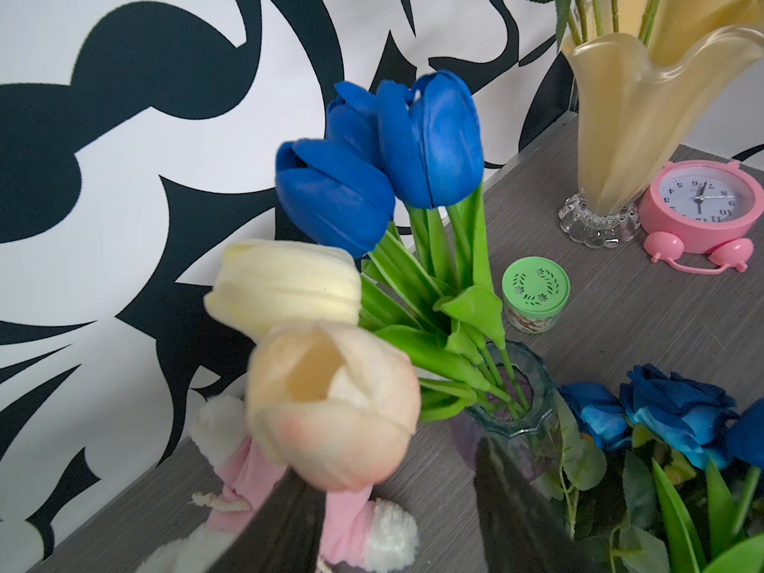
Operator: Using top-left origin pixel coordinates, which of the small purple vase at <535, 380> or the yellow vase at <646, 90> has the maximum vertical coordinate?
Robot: the small purple vase
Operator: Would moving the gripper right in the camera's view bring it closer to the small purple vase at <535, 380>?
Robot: yes
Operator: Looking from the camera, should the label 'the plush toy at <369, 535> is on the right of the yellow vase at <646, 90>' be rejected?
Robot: yes
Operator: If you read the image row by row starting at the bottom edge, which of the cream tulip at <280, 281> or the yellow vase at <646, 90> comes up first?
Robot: the cream tulip
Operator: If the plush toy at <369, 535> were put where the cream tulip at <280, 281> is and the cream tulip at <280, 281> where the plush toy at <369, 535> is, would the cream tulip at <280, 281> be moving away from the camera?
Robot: yes
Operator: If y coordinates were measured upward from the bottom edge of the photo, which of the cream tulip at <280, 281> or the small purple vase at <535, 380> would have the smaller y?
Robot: the small purple vase
